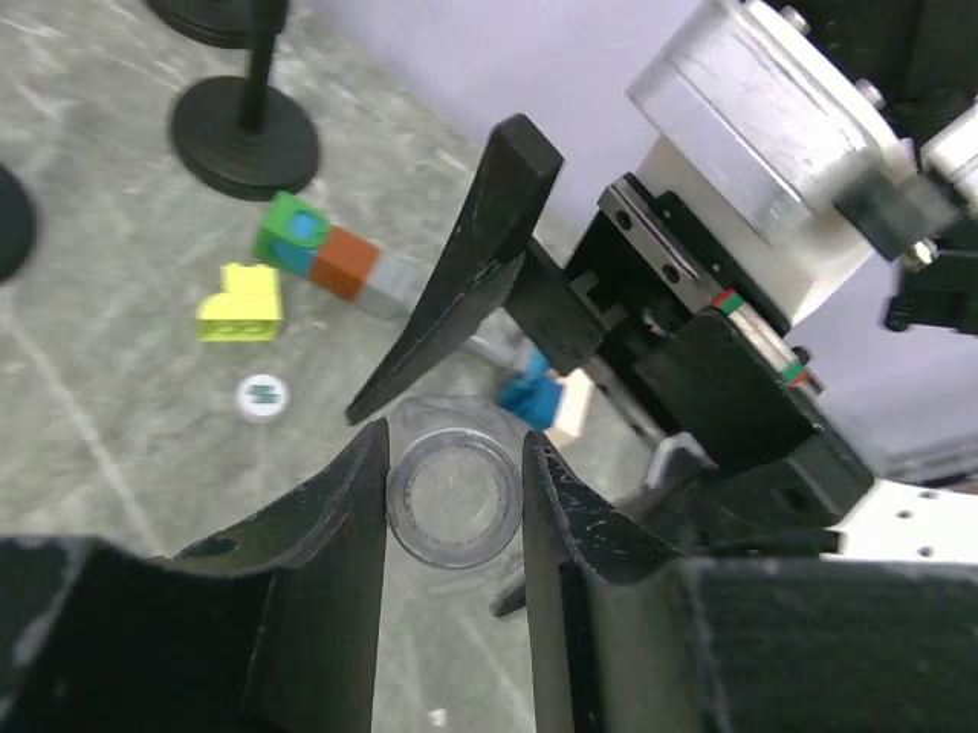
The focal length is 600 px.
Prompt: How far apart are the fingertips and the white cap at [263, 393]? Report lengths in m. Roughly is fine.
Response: 0.27 metres

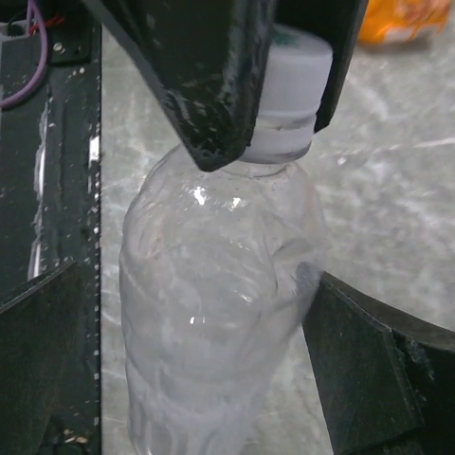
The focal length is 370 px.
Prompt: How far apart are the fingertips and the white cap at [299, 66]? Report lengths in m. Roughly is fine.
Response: 0.09 metres

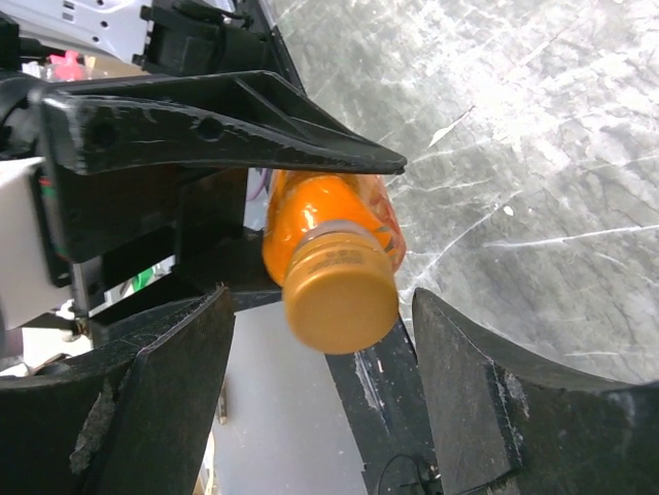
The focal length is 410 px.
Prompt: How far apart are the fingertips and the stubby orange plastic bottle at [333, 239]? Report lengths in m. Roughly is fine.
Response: 0.02 metres

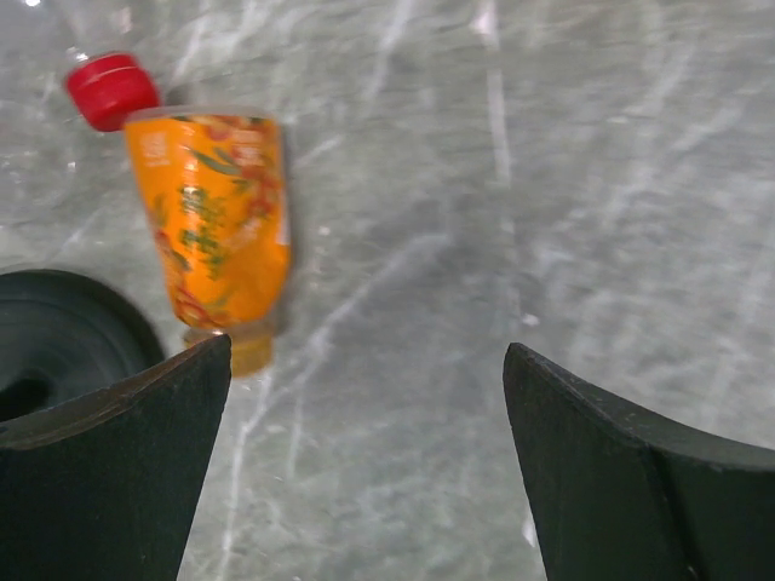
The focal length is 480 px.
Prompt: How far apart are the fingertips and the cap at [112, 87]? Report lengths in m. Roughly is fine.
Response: 0.15 metres

